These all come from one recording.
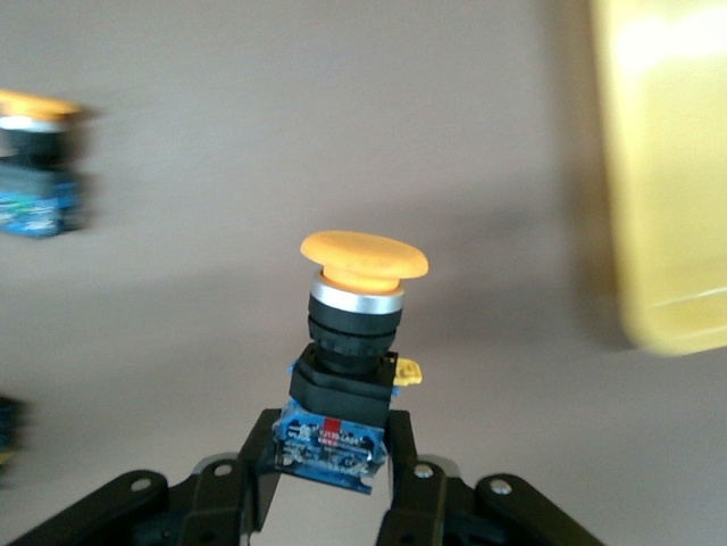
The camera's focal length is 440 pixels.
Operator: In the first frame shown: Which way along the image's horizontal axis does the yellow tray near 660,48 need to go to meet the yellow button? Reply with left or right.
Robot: Left.
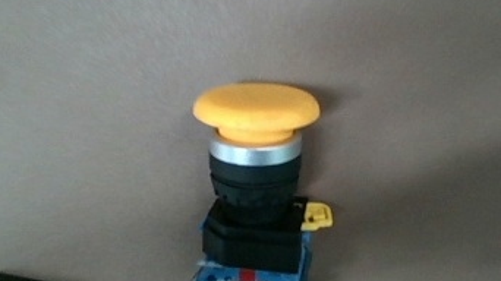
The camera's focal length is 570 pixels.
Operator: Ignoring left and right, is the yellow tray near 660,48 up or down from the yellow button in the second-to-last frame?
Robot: Up.
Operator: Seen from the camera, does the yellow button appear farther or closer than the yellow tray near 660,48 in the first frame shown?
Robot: Closer.
